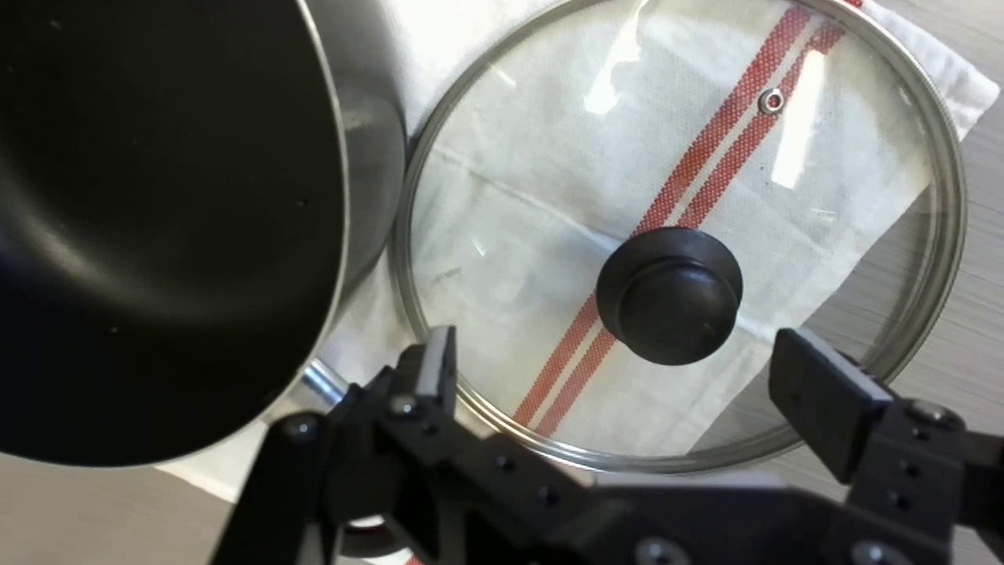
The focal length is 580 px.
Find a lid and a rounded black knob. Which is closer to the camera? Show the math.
Lid: at (685, 175), depth ≈ 25.6 cm
Rounded black knob: at (671, 277), depth ≈ 22.2 cm
Compare the depths: 22.2 < 25.6
Answer: rounded black knob
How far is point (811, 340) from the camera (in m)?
0.147
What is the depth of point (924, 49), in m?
0.225
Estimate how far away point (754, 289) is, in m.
0.274
